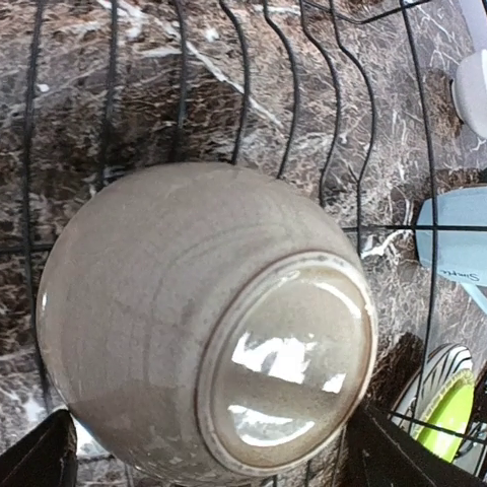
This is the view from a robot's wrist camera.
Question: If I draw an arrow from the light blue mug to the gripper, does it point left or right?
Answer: Left.

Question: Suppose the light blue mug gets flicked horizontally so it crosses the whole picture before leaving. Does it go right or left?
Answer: Left.

